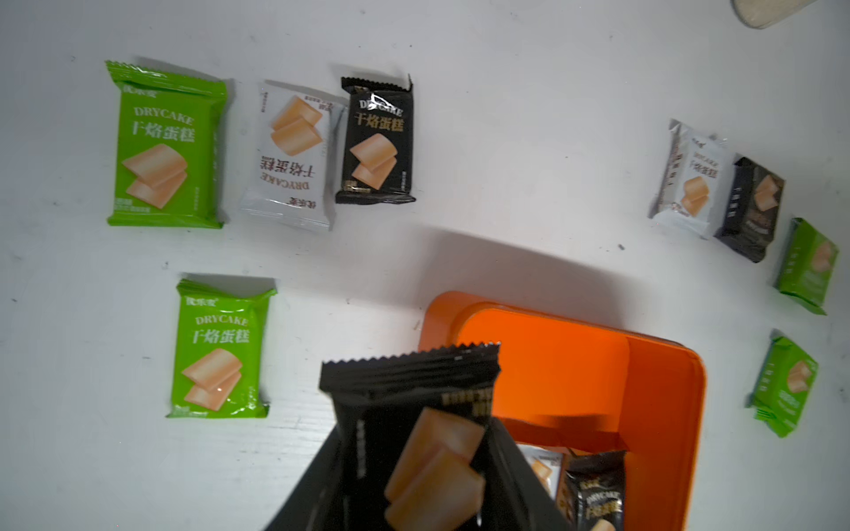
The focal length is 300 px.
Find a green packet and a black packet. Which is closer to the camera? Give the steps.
Green packet: pixel (166, 167), depth ≈ 16.6 cm
Black packet: pixel (382, 102), depth ≈ 18.9 cm
Compare the depths: 16.6 < 18.9
Closer: green packet
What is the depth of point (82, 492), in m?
0.170
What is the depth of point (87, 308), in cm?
16.9
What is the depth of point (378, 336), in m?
0.207
